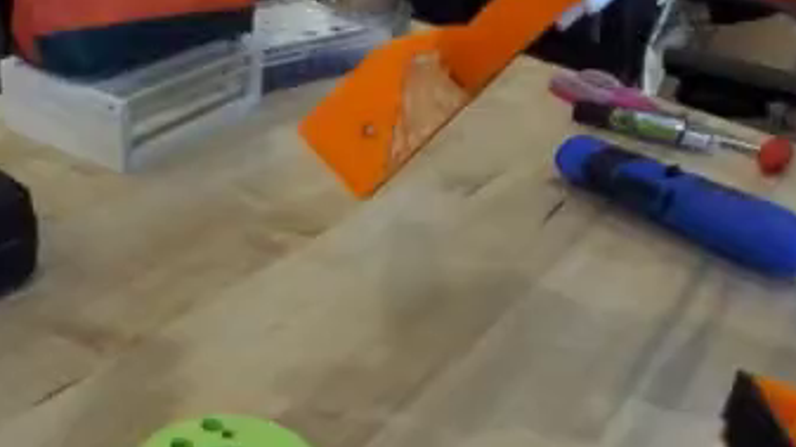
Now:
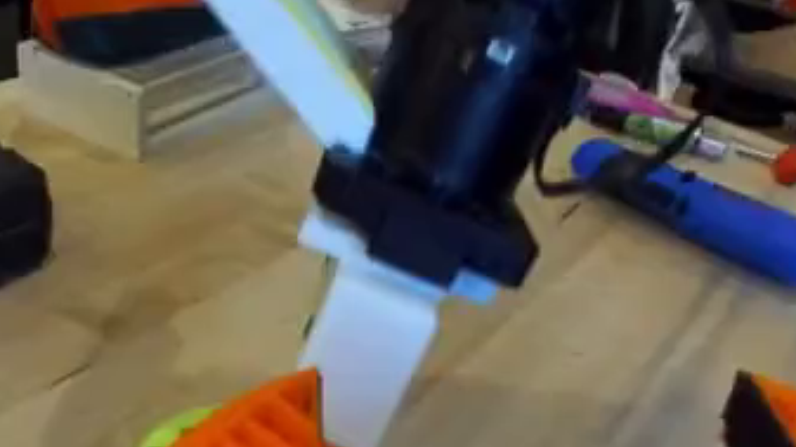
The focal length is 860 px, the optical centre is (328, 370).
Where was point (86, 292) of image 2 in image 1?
[74, 307]
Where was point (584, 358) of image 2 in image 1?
[573, 355]
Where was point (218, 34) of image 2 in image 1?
[202, 43]
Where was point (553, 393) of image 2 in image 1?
[543, 392]
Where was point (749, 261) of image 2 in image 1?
[736, 253]
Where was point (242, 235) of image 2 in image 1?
[228, 244]
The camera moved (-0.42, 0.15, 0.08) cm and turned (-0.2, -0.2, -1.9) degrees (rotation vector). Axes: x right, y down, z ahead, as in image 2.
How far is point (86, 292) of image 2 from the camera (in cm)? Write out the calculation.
Match in image 1: (74, 307)
Lens distortion: small
Without the rotation = (74, 307) rotated by (0.2, 0.2, 1.9) degrees = (79, 296)
Parallax in x = 79 - 86 = -7 px, too small to triangulate
Depth by eye ≈ 47.9 cm
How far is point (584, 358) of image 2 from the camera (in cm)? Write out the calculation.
Match in image 1: (573, 355)
Lens distortion: small
Without the rotation = (573, 355) rotated by (0.2, 0.2, 1.9) degrees = (577, 360)
Parallax in x = 577 - 584 = -7 px, too small to triangulate
Depth by eye ≈ 50.6 cm
